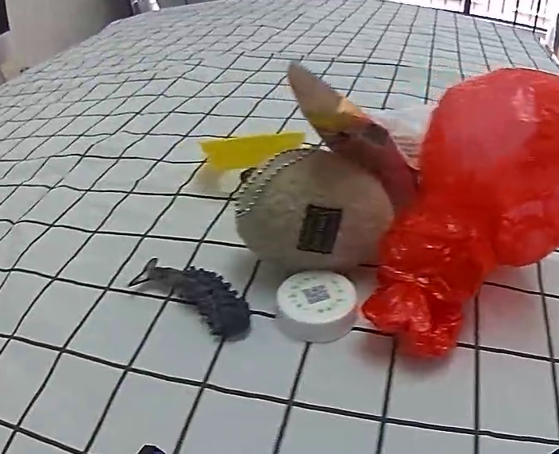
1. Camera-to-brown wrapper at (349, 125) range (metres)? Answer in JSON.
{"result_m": 0.211}
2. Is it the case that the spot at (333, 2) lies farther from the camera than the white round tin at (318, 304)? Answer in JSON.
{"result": true}
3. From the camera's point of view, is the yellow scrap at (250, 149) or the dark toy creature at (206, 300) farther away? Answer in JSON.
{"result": "yellow scrap"}
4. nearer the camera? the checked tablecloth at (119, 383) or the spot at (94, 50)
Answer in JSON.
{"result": "checked tablecloth at (119, 383)"}
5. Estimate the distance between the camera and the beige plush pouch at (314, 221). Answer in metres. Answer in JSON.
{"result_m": 0.221}
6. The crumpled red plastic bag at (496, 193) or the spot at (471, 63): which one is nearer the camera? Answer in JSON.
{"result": "crumpled red plastic bag at (496, 193)"}
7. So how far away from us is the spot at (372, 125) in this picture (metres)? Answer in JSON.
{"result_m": 0.211}
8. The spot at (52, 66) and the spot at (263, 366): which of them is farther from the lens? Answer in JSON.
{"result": "spot at (52, 66)"}
